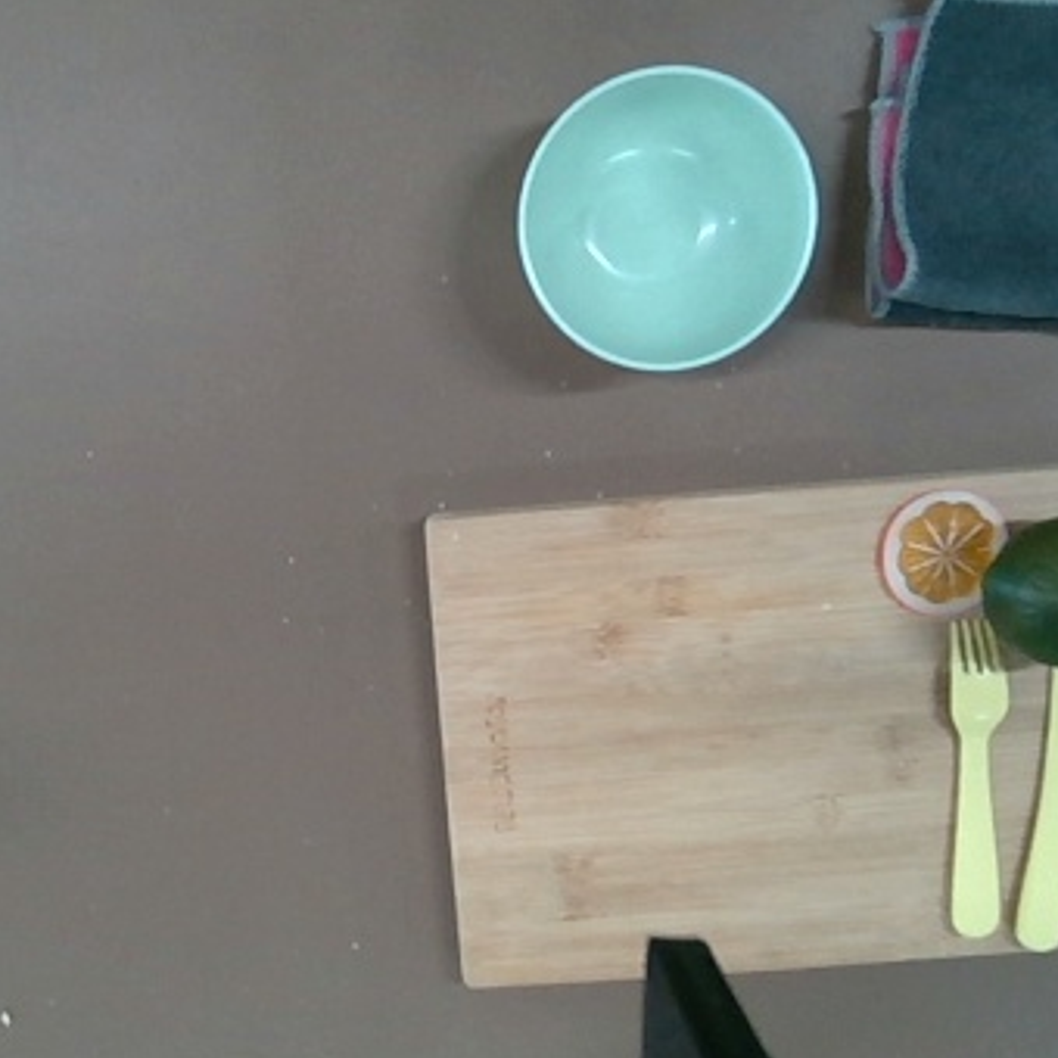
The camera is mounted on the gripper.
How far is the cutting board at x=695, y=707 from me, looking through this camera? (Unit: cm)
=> 56.3 centimetres
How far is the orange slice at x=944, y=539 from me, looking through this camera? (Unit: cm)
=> 53.9 centimetres
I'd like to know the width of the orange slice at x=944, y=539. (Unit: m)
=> 0.049 metres
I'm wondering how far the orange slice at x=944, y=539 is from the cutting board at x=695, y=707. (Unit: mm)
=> 134 millimetres
